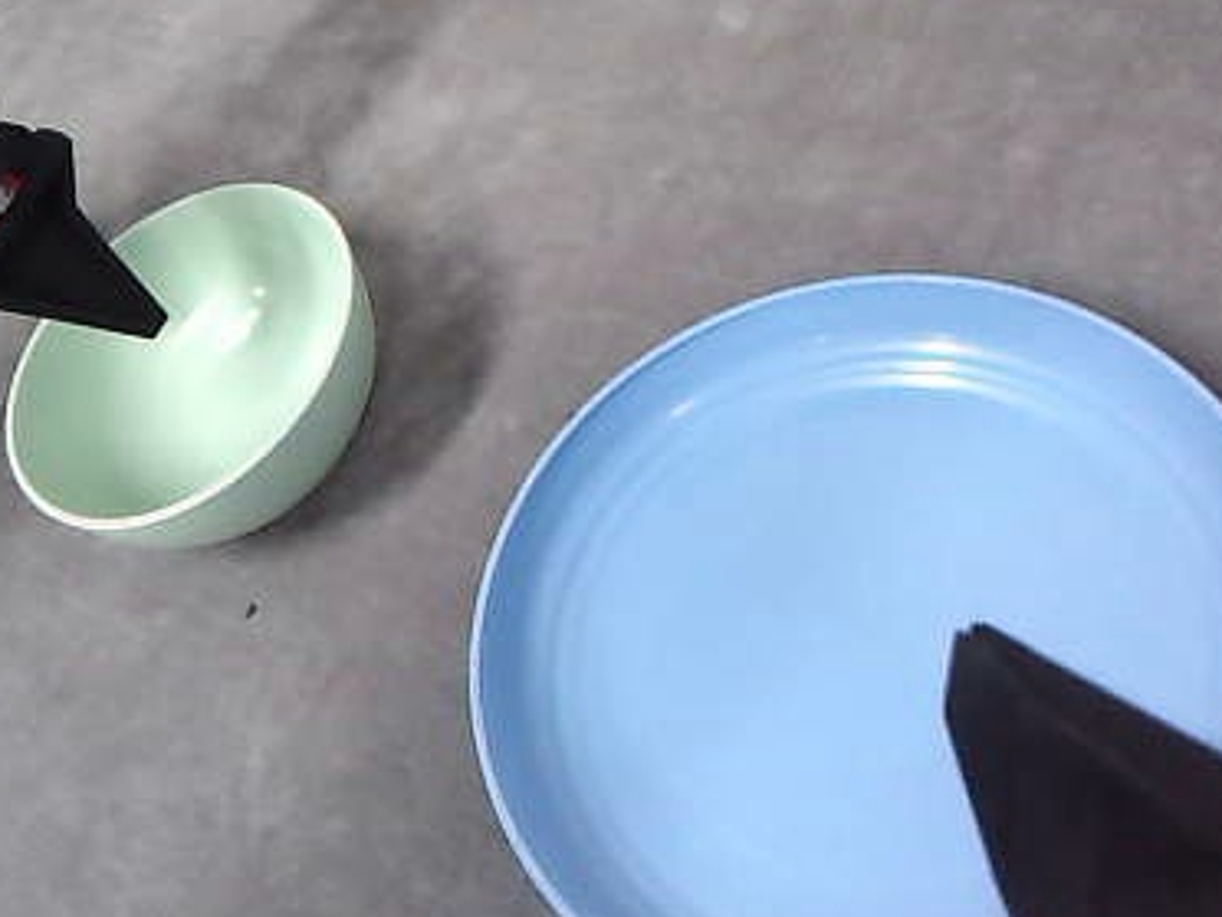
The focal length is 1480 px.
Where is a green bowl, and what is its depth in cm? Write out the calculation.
Location: (185, 438)
Endpoints: (71, 524), (336, 228)
Size in the image = sqrt((336 - 71)^2 + (524 - 228)^2) = 397 px
Physical size: about 13.2 cm
Depth = focal length * physical size / size in the image = 1480 * 13.2 / 397 = 49.2 cm
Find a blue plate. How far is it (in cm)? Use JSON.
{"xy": [855, 471], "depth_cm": 39.9}
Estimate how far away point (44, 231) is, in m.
0.483
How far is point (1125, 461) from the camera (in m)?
0.365
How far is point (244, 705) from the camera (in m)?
0.457
